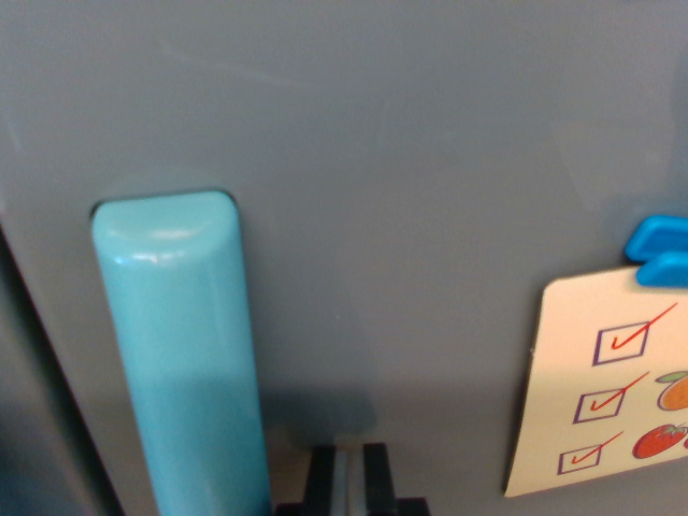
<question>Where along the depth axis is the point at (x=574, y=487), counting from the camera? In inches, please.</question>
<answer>6.7</answer>
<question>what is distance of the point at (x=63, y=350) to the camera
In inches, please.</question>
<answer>4.9</answer>
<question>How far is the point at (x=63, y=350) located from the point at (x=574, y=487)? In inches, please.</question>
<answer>5.0</answer>
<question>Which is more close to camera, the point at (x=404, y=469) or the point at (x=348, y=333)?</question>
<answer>point at (x=348, y=333)</answer>
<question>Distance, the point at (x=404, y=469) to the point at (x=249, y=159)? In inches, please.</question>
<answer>3.5</answer>
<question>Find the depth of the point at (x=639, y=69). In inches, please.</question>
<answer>4.3</answer>
